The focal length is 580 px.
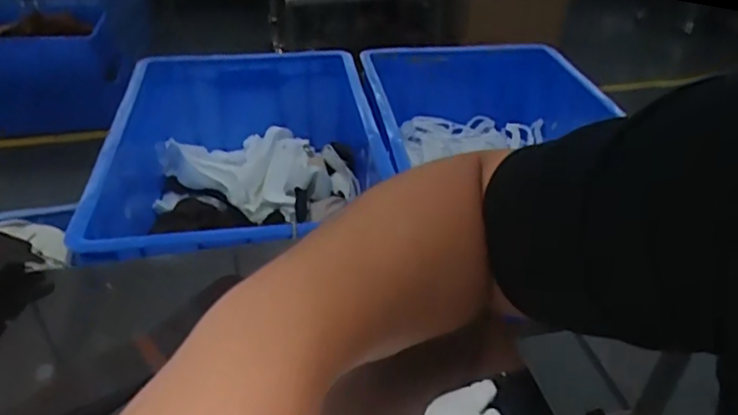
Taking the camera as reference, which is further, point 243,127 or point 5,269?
point 243,127

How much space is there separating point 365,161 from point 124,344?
54.9cm

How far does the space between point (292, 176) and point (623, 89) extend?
70.02 inches

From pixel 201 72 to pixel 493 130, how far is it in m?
0.55

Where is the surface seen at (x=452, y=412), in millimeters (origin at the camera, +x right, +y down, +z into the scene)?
(49, 121, 340)

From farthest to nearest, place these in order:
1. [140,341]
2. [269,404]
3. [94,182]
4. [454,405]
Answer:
[94,182] > [140,341] > [454,405] > [269,404]

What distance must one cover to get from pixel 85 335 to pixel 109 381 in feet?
0.17

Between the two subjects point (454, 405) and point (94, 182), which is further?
point (94, 182)

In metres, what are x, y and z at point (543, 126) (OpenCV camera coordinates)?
(0.314, -0.146, 1.042)

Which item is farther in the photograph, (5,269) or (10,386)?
(5,269)

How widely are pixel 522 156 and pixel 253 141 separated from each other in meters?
0.69

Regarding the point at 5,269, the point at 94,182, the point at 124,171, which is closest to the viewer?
the point at 5,269

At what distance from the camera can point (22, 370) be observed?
0.38 m

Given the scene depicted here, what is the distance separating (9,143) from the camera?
212.1 cm

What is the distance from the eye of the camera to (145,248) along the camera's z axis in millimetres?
584

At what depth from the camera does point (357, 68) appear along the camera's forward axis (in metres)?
0.99

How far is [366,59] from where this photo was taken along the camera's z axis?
994mm

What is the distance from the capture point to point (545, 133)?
41.61 inches

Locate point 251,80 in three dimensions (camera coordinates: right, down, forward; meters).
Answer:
(-0.202, -0.217, 0.991)

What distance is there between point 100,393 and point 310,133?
69.1 cm

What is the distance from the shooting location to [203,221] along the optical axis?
0.84m

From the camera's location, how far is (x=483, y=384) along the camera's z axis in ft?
1.16

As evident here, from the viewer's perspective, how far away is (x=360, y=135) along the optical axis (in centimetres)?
89.4
